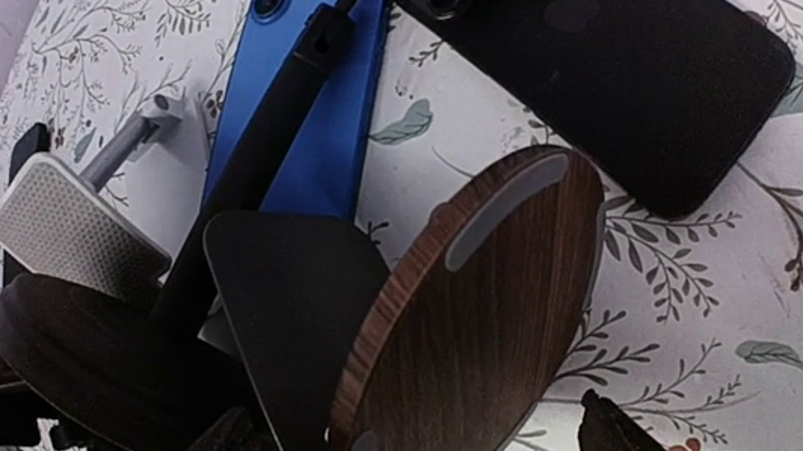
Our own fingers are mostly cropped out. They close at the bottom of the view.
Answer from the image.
1. In a straight line, how far is the black phone at (643,67) from the fingertips?
12cm.
2. Tell me how the hand must move, in its own frame, to be at the blue phone at (317,180).
4cm left, then 0cm up, then 11cm forward.
3. Looking at the image, how far left or right of the fingertips is the round wooden phone stand at (473,322)?
1cm right.
4. I want to point straight at the round wooden phone stand at (473,322). In my camera view, up or down?
Up.
5. In this image, is the dark phone at (29,141) less than 60cm from the tips of the fingers?
Yes.
